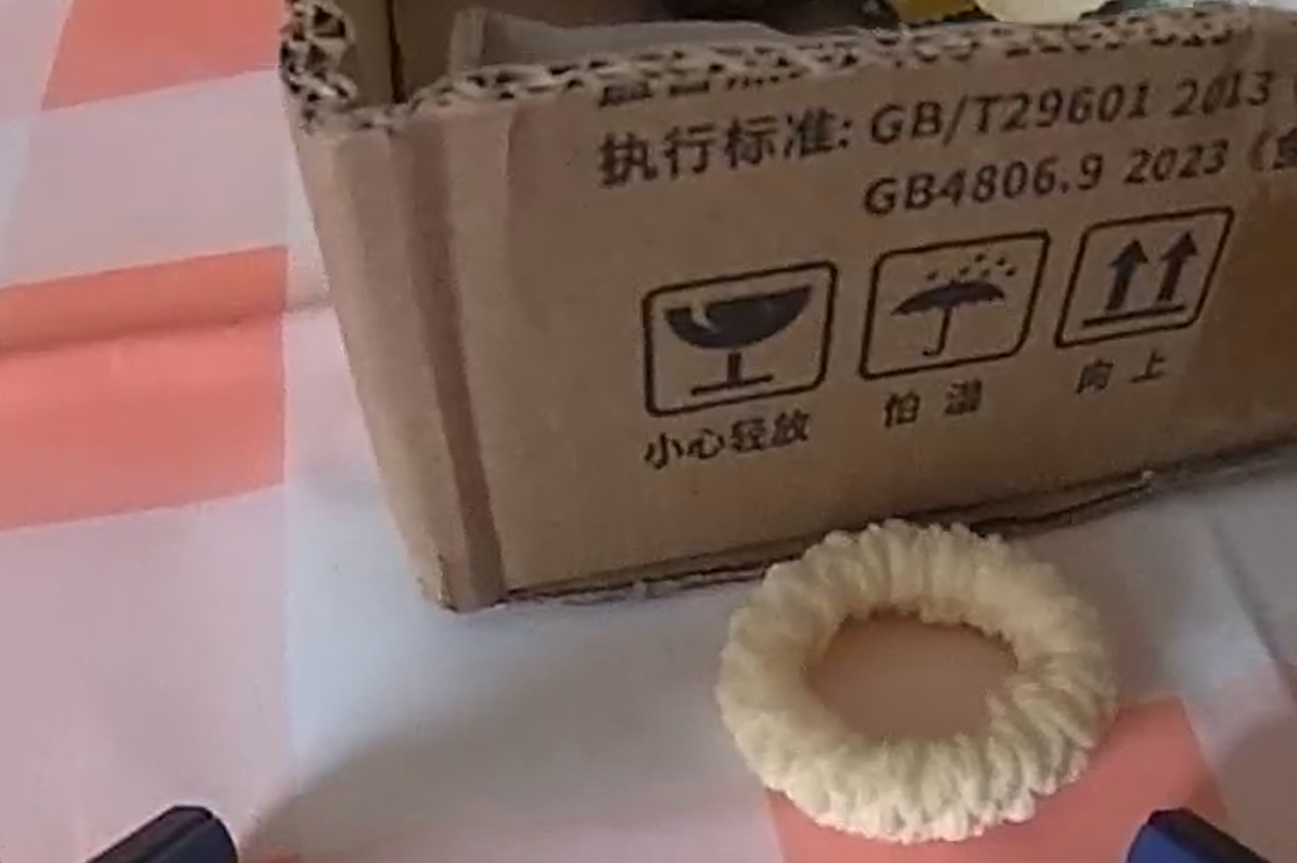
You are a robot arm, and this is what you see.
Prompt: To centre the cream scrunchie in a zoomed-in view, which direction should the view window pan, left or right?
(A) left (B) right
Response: B

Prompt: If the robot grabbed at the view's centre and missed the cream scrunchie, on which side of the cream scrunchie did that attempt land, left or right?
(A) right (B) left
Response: B

